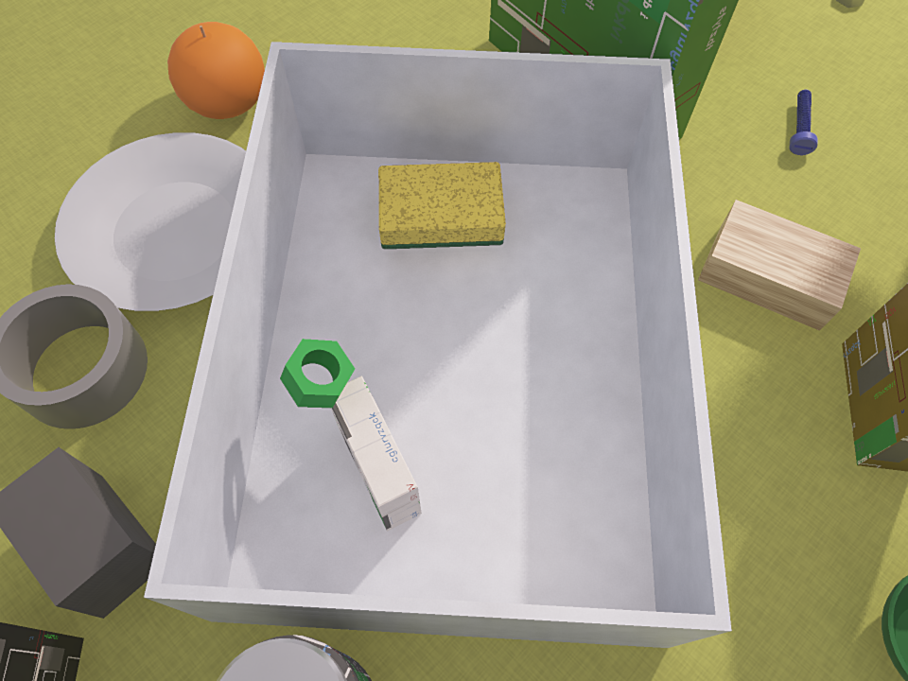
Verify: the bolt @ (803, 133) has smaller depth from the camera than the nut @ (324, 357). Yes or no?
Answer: No.
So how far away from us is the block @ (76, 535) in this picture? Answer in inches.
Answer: 17.5 inches.
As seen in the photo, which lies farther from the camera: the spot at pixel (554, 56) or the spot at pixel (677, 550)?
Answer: The spot at pixel (554, 56).
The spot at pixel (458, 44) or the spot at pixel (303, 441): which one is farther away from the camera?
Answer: The spot at pixel (458, 44).
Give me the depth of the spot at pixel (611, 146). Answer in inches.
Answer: 24.7 inches.
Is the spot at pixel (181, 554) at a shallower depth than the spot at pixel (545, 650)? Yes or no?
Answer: Yes.
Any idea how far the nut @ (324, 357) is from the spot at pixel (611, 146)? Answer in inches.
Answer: 12.5 inches.
